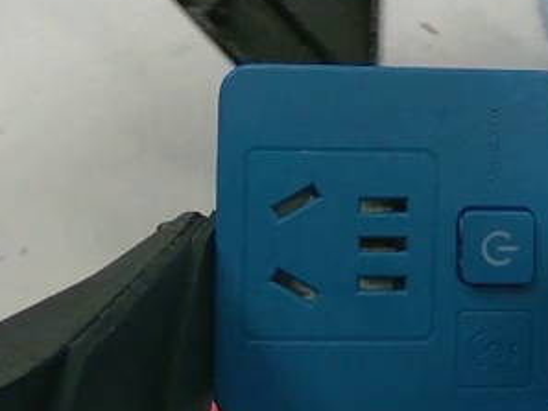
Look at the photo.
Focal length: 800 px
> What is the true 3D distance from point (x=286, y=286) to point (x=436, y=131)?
3 centimeters.
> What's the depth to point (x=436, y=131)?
13 centimeters.
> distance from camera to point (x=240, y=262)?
13 centimeters.
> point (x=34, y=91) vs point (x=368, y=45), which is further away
Point (x=34, y=91).
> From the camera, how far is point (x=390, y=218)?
13 centimeters.
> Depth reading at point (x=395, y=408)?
13 centimeters.
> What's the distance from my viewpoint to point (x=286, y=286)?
13 centimeters.
